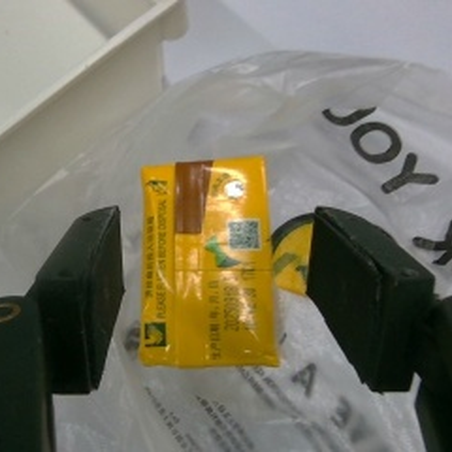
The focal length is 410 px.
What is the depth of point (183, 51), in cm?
27.1
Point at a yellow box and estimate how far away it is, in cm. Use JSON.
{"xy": [206, 270], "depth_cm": 12.0}
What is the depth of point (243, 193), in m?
0.126
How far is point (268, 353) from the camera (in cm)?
11.3
